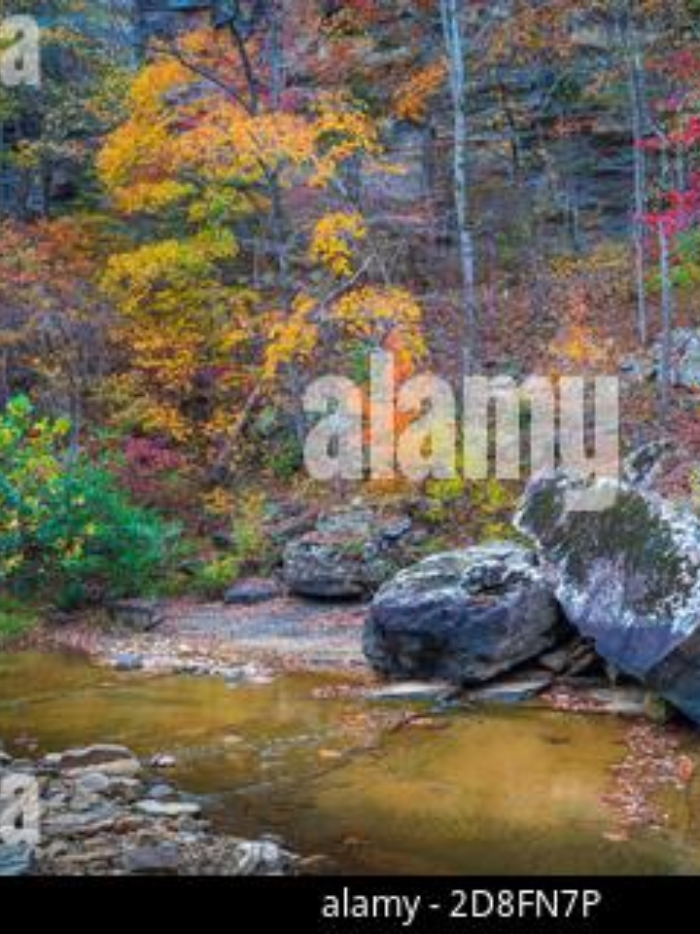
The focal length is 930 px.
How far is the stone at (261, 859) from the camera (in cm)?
564.8
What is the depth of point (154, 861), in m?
5.51
